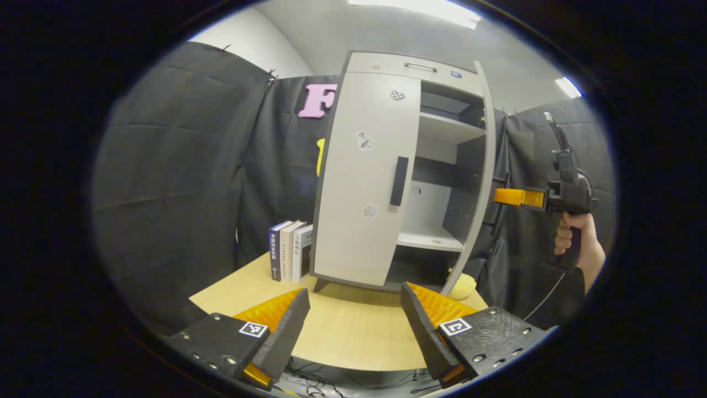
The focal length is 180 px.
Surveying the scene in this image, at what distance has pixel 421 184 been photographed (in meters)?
0.806

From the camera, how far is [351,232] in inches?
23.46

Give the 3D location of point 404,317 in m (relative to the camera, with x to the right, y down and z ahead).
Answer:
(0.222, 0.567, 0.577)

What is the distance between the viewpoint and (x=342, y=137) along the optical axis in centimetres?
54.7

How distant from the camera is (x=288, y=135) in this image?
43.95 inches

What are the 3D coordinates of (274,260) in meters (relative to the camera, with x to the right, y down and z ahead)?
(-0.359, 0.312, 0.715)

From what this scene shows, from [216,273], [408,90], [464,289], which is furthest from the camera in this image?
[216,273]

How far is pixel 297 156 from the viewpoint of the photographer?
3.707 ft

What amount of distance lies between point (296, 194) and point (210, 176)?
61.5 centimetres

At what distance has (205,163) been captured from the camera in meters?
0.766

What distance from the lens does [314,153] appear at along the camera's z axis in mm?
1124

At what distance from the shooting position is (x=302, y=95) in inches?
42.49

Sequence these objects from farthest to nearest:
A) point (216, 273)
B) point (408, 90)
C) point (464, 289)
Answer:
point (216, 273) → point (464, 289) → point (408, 90)

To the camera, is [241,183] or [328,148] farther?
[241,183]

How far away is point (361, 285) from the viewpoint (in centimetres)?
62.7

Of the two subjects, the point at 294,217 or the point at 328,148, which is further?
the point at 294,217

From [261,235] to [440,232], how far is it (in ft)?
3.937

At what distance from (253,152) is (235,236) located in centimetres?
70.9

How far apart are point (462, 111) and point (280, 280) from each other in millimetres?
1295

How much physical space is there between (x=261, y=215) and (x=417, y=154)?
3.717 feet

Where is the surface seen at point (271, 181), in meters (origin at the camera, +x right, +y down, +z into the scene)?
(-0.563, -0.153, 1.134)

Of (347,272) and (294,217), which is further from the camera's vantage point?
(294,217)

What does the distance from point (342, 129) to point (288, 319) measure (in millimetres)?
579
